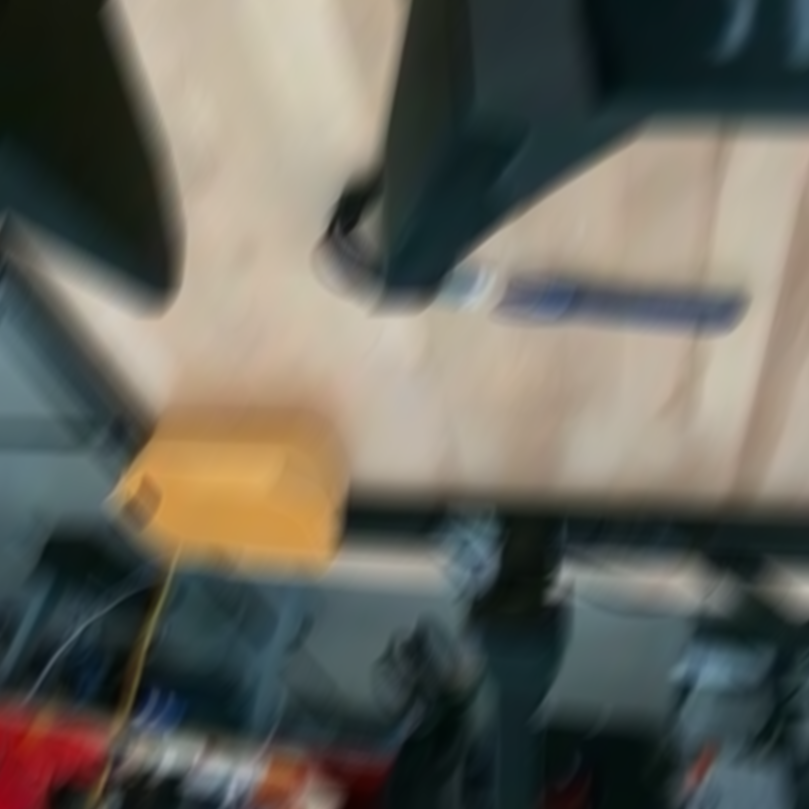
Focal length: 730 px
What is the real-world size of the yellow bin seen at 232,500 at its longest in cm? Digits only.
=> 21.4
